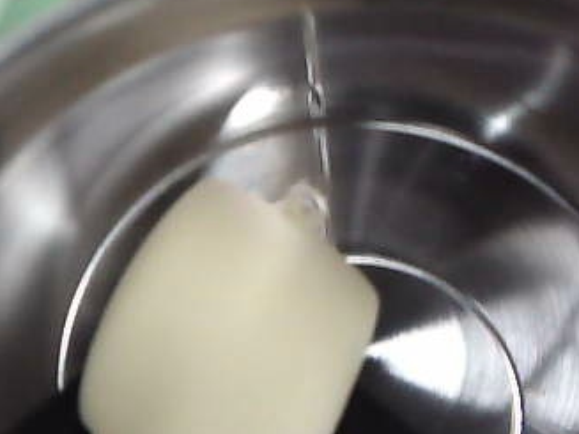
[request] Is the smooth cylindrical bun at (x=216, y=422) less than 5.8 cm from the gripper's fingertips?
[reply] yes
